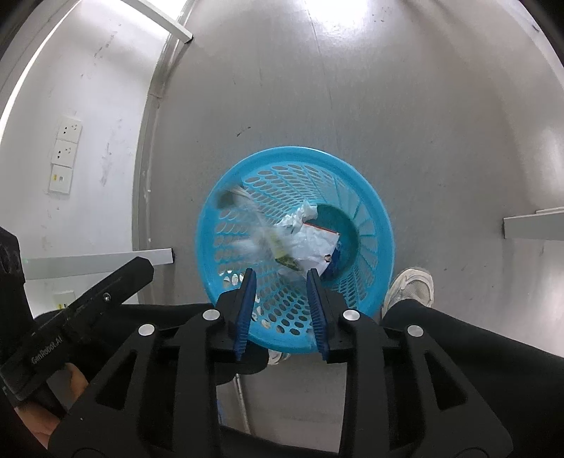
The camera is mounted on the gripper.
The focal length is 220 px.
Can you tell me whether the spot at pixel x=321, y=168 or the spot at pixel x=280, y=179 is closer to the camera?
The spot at pixel x=321, y=168.

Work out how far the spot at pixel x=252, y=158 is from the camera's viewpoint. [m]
~0.277 meters.

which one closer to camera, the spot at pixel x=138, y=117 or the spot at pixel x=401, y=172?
The spot at pixel x=401, y=172.

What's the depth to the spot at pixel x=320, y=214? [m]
~0.475 meters.

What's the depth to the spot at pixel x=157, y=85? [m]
~0.720 meters.

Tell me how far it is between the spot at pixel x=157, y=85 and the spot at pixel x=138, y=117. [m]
~0.208 meters.

